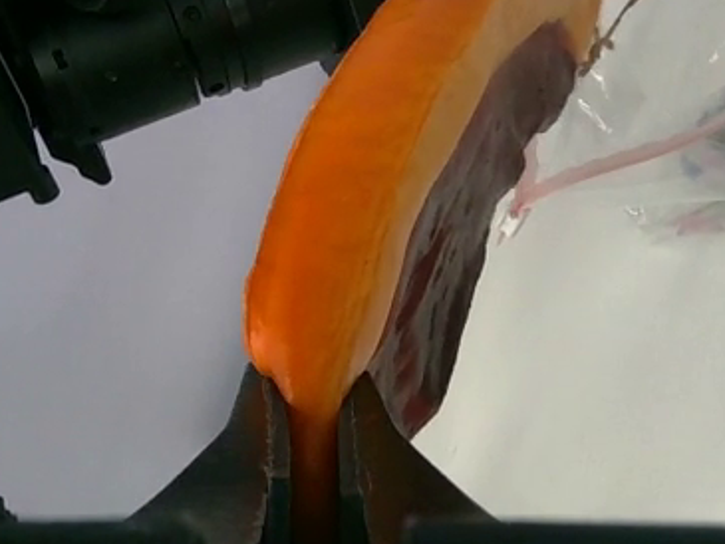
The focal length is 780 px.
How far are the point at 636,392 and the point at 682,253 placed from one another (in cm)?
10.0

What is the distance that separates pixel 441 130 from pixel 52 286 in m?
0.671

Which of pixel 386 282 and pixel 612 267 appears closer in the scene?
pixel 386 282

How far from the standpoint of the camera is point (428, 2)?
0.158 m

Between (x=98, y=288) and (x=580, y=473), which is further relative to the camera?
(x=98, y=288)

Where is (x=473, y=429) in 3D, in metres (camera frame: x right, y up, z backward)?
(0.089, -0.127, -0.628)

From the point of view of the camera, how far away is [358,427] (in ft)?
0.361

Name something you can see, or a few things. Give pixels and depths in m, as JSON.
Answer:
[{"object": "orange-and-red curved toy wedge", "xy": [420, 177], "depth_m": 0.143}]

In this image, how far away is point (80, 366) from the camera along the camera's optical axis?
2.529 ft

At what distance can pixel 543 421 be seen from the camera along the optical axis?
584 millimetres

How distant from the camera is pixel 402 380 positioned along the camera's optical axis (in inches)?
6.67

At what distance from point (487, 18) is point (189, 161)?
681 mm

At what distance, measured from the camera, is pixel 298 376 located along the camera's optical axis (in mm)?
127

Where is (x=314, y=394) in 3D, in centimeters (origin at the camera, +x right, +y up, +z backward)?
(-0.8, -2.0, -12.6)

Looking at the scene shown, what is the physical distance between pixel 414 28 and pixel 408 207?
3.8 centimetres

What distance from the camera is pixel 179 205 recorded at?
80.9 centimetres

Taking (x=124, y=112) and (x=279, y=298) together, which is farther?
(x=124, y=112)

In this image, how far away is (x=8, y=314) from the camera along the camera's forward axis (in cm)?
71.7
